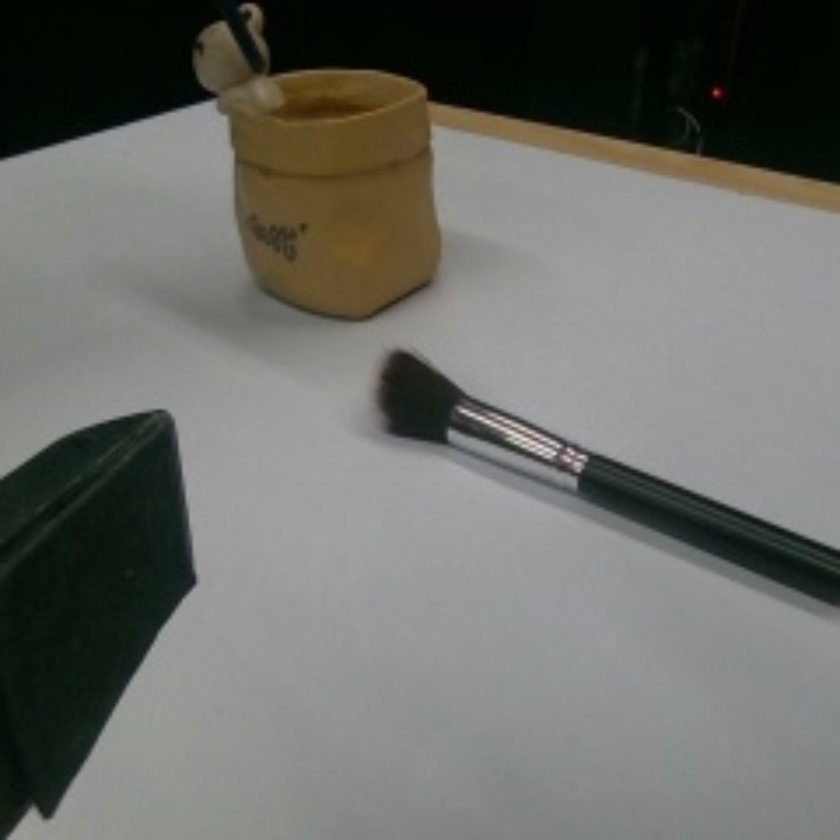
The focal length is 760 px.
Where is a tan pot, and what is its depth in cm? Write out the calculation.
Position in the image: (334, 190)
Edges: (235, 203), (430, 185)
Span in pixels = √((430 − 235)² + (203 − 185)²) = 196 px
Real span ≈ 7.6 cm
Distance = focal length × real span / span in pixels = 760 × 7.6 / 196 = 29.5 cm
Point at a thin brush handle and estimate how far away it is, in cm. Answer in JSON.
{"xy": [652, 502], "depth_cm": 19.7}
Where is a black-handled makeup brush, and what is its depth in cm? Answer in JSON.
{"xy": [432, 411], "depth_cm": 22.9}
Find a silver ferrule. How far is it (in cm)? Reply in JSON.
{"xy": [488, 432], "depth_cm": 22.2}
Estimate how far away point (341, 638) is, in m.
0.18
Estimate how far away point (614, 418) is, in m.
0.24
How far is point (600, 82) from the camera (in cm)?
153.5
